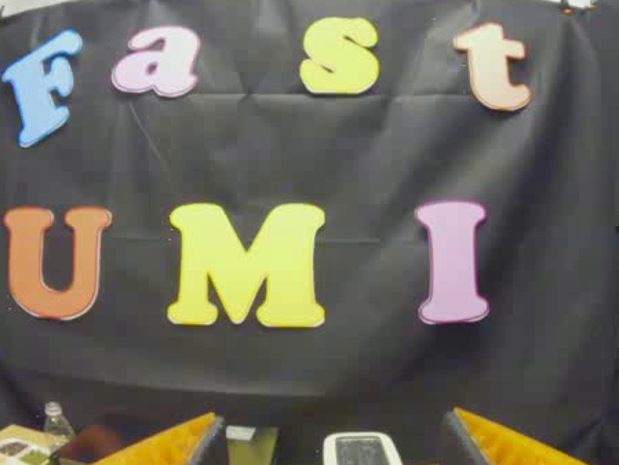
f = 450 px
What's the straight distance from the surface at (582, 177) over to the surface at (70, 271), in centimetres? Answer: The segment joining the surface at (582, 177) and the surface at (70, 271) has a length of 127.7 centimeters.
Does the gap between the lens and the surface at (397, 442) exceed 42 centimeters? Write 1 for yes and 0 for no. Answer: 1
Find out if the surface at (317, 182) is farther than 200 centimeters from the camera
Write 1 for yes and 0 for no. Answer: 0
